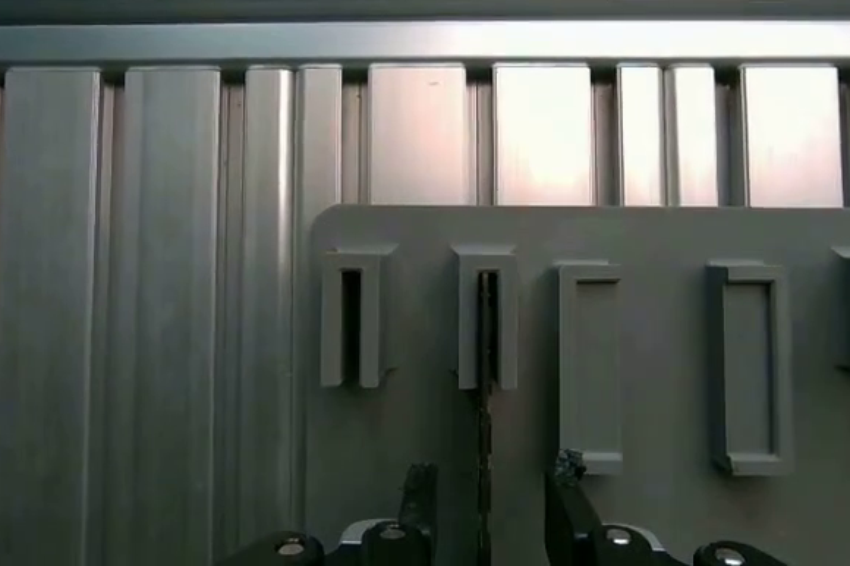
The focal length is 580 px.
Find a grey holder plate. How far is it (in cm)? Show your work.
Pixel: (674, 342)
Edge pixels: (600, 208), (600, 509)
Apparent size = 509 − 208 = 301 px
Actual size ≈ 9.0 cm
Depth = focal length × actual size ÷ apparent size = 580 × 9.0 ÷ 301 = 17.3 cm
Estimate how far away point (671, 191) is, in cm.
18.3
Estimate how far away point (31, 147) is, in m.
0.182
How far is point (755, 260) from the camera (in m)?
0.175
